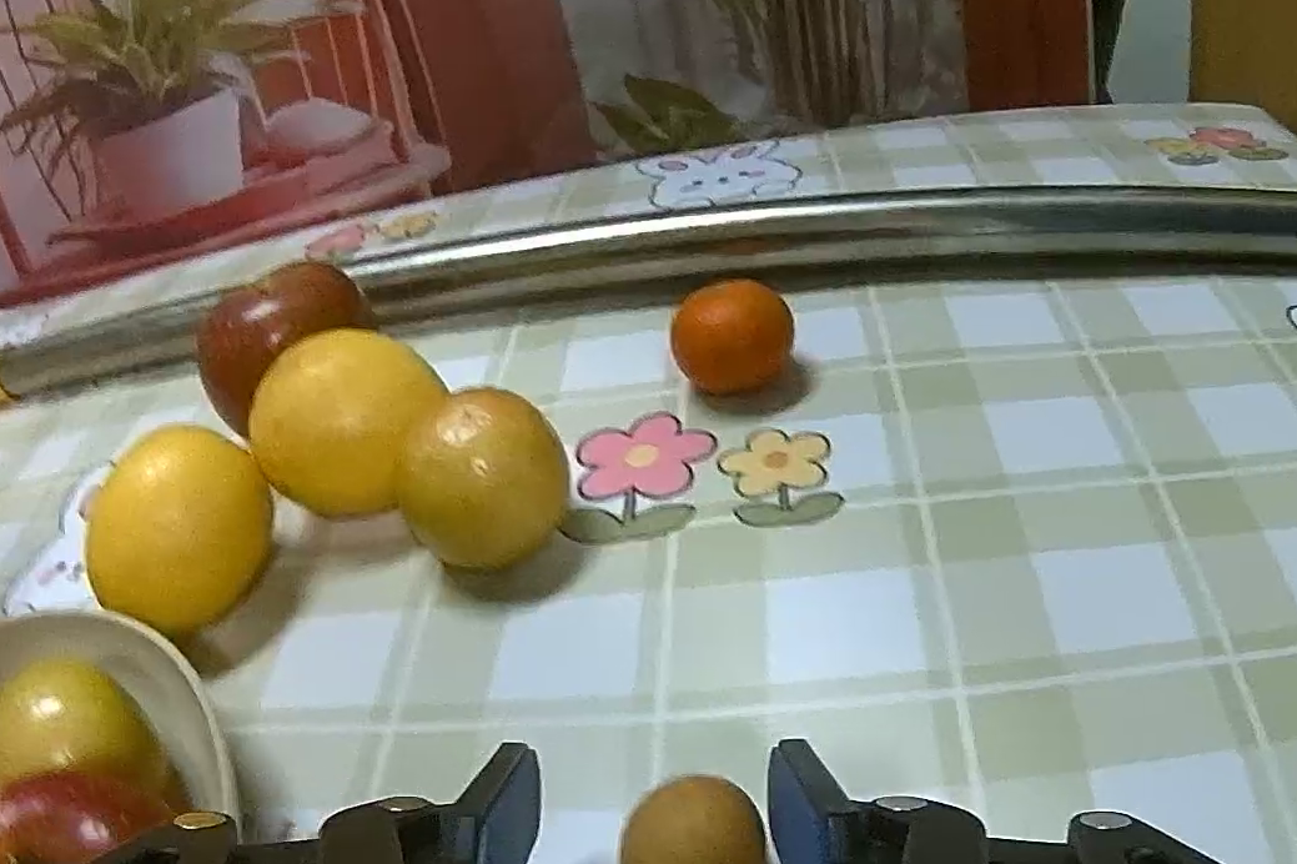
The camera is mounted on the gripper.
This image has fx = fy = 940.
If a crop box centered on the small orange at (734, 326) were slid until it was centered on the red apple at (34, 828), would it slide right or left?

left

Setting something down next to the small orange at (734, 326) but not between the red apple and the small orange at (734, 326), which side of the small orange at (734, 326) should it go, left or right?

right

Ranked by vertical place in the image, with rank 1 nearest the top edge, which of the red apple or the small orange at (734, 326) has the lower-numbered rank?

the small orange

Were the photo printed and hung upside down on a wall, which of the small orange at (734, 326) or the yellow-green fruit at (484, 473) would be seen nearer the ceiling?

the yellow-green fruit

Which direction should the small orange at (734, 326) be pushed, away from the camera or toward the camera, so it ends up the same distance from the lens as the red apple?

toward the camera

